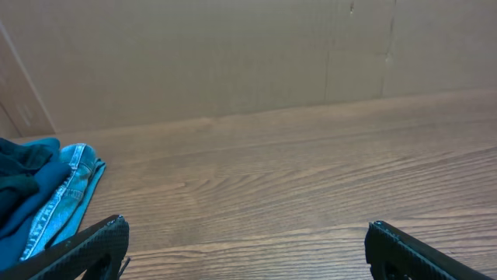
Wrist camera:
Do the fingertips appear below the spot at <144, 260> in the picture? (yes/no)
No.

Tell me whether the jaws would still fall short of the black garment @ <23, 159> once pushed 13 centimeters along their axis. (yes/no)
Yes.

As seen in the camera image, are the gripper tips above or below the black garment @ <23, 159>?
Below.

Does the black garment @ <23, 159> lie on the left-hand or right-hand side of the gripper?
Left.

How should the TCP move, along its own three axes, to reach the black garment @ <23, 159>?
Left: 28.9 centimeters, down: 9.1 centimeters and forward: 20.5 centimeters.

